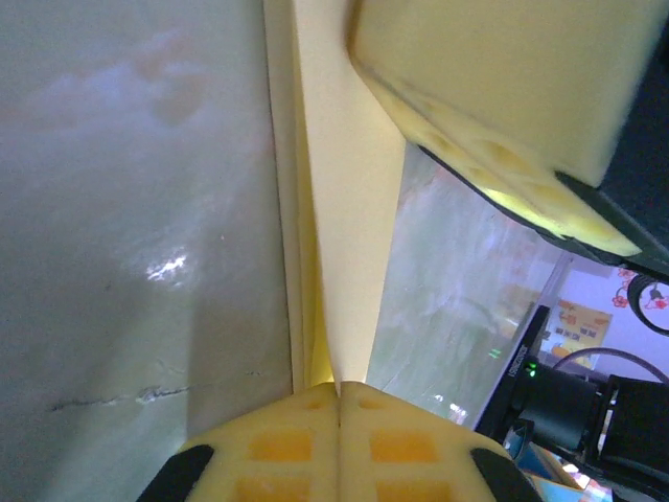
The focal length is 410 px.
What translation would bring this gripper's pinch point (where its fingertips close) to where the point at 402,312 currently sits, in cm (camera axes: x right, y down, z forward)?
(2.0, -1.1, 2.9)

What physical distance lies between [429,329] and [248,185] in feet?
0.353

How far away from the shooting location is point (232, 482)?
5.7cm

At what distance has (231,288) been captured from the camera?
64 millimetres

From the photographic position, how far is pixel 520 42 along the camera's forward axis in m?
0.052

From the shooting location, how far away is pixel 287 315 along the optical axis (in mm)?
78

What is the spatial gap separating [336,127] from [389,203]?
2.8cm

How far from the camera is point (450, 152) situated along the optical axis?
3.14 inches

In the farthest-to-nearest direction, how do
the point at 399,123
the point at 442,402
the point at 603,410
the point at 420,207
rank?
1. the point at 603,410
2. the point at 442,402
3. the point at 420,207
4. the point at 399,123

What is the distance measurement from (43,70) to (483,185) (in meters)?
0.079

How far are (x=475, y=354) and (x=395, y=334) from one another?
4.86 inches

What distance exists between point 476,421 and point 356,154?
293 millimetres

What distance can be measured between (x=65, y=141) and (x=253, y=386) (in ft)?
0.169

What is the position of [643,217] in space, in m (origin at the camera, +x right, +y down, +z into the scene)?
(0.041, -0.005, 0.054)

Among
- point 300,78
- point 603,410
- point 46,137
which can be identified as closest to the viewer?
point 46,137

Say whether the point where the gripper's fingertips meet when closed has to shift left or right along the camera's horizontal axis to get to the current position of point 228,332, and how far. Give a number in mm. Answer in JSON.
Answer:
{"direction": "left", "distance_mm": 18}

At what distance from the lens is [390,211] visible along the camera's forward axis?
95 mm

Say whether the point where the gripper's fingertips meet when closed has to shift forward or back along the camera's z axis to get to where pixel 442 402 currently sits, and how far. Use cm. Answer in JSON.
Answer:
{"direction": "forward", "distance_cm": 10.5}

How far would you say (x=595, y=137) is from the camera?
0.050 metres

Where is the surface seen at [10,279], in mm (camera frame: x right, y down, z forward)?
(-32, 3, 40)

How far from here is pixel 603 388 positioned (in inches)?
13.24

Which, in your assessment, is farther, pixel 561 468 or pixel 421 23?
pixel 561 468

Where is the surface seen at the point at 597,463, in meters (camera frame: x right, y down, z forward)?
(0.201, 0.163, 0.311)

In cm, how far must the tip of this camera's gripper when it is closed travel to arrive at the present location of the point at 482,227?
10.2

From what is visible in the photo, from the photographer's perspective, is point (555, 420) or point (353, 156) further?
point (555, 420)

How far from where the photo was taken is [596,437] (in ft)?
1.040

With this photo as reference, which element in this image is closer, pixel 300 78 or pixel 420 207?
pixel 300 78
